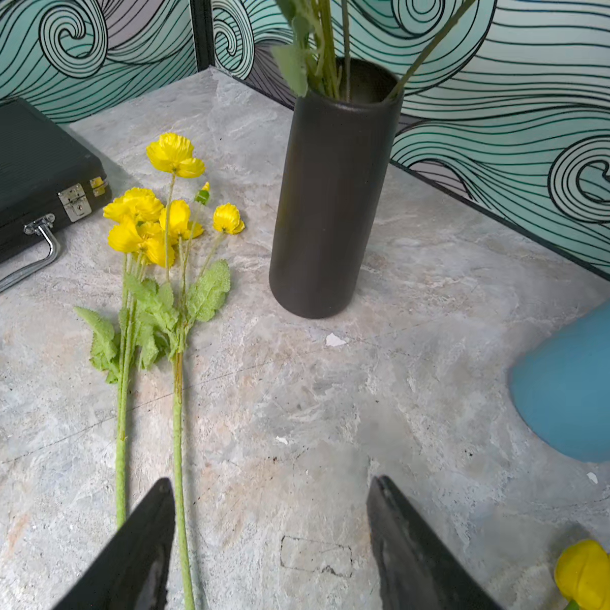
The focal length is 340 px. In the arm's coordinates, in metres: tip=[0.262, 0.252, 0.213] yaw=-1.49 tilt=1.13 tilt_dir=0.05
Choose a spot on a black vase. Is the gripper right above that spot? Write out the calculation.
Black vase: at (334, 200)
Going straight down, the gripper lands at: (246, 554)
Offset right in the picture ~ 0.057 m
Offset up in the picture ~ 0.208 m
Picture right, in the arm's axes = (cos(yaw), sin(yaw)) = (cos(-1.49), sin(-1.49)) = (0.081, -0.997)
Picture up, in the arm's axes = (-sin(yaw), cos(yaw)) = (0.997, 0.081)
Move = offset right * picture right + offset up * picture up = 0.057 * (0.081, -0.997) + 0.208 * (0.997, 0.081) = (0.212, -0.040) m
Goal = tip + move = (0.262, 0.252) + (0.212, -0.040) = (0.474, 0.212) m
Length of the move = sqrt(0.212**2 + (-0.040)**2) = 0.216 m
Lined up (within 0.02 m)? 0.216 >= 0.02, so no
